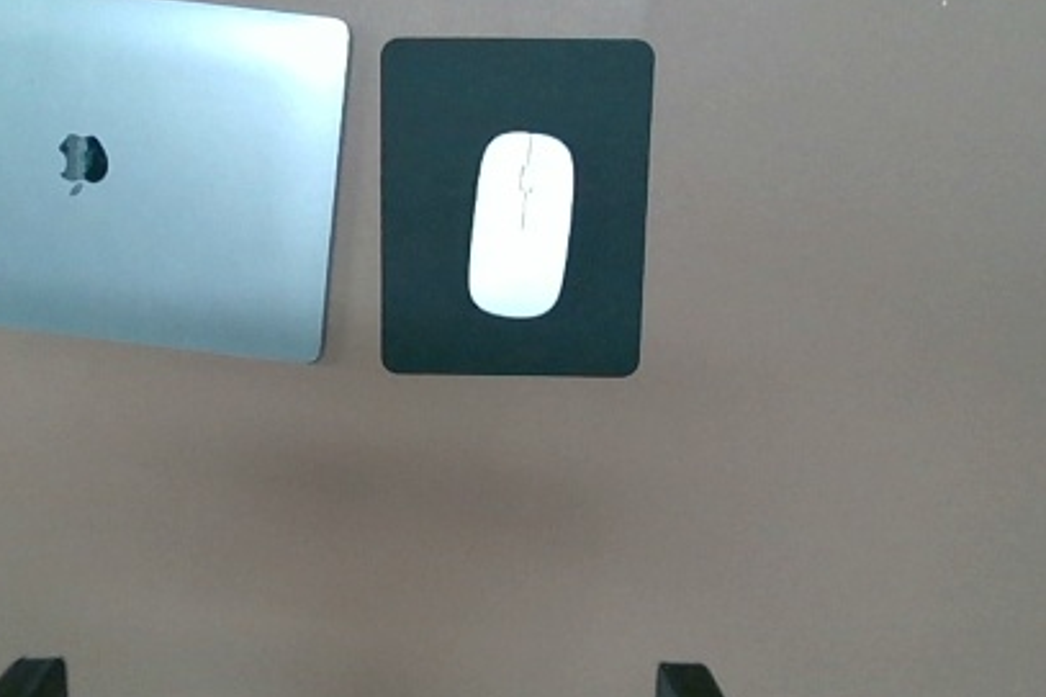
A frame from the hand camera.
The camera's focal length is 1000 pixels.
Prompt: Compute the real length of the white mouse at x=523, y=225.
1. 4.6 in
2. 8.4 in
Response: 1

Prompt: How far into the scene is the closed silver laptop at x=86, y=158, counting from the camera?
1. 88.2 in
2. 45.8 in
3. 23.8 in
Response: 3

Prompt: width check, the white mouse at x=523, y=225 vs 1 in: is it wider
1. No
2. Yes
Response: 2

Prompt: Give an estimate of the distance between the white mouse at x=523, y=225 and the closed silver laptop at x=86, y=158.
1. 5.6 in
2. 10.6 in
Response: 2

